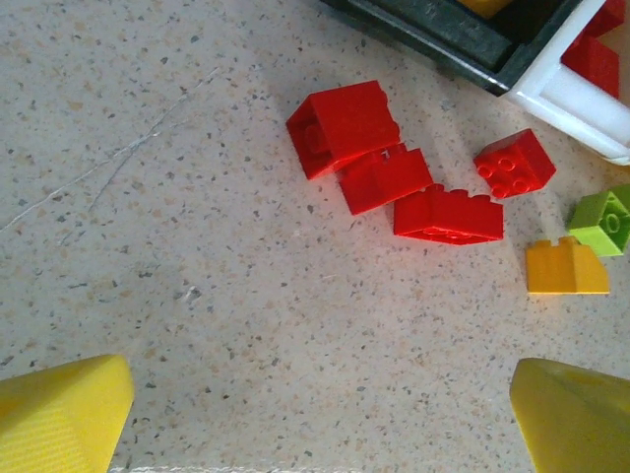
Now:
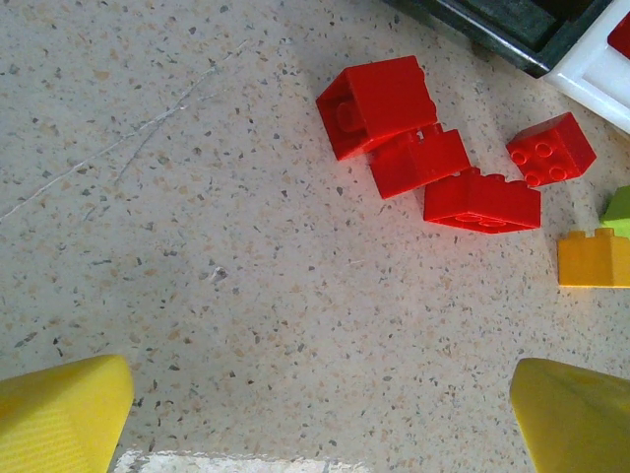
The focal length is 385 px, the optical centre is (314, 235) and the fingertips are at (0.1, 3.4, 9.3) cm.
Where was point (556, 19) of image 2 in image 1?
[511, 42]
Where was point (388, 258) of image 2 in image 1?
[359, 272]
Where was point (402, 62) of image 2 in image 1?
[364, 87]
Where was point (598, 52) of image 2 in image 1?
[552, 72]
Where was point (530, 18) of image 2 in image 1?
[487, 41]
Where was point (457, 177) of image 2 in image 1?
[423, 193]
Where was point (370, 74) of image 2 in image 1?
[334, 99]
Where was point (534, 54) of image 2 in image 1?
[493, 75]
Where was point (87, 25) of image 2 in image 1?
[61, 58]
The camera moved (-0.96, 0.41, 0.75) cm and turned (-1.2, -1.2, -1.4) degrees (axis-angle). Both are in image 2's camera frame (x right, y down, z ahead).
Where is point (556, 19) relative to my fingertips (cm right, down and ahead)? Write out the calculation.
Same point in image 1: (511, 42)
Lens distortion: small
With the camera's turn undone = (511, 42) rotated by (1.2, 1.2, 1.4) degrees = (528, 35)
Parallax in x = 528 - 556 = -28 px
Pixels from centre = 528 - 314 = 214 px
Depth = (focal length × move right - pixels from centre × move ahead) / parallax = (385 × (-0.96) - 214 × 0.75) / (-28) = (-369.6 - 160.5) / (-28) = -530.1 / (-28) = 18.9 cm
Right of the camera ≈ 12.1 cm
Down from the camera ≈ -10.8 cm
Offset = (right, down, depth) - fingertips = (12.1, -10.8, 18.9) - (0.1, 3.4, 9.3) = (12.0, -14.2, 9.6) cm
Is that point where the fingertips would close? no
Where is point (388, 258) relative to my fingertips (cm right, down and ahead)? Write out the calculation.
Same point in image 1: (359, 272)
Lens distortion: small
With the camera's turn undone = (359, 272) rotated by (1.2, 1.2, 1.4) degrees = (366, 265)
Parallax in x = 366 - 388 = -22 px
Pixels from centre = 366 - 314 = 52 px
Depth = (focal length × move right - pixels from centre × move ahead) / parallax = (385 × (-0.96) - 52 × 0.75) / (-22) = (-369.6 - 39) / (-22) = -408.6 / (-22) = 18.6 cm
Right of the camera = (x - centre x) × depth / focal length = (388 - 314) × 18.6 / 385 = 3.6 cm
Down from the camera = (y - centre y) × depth / focal length = (258 - 235) × 18.6 / 385 = 1.1 cm
Offset = (right, down, depth) - fingertips = (3.6, 1.1, 18.6) - (0.1, 3.4, 9.3) = (3.5, -2.3, 9.3) cm
Is that point where the fingertips would close? no
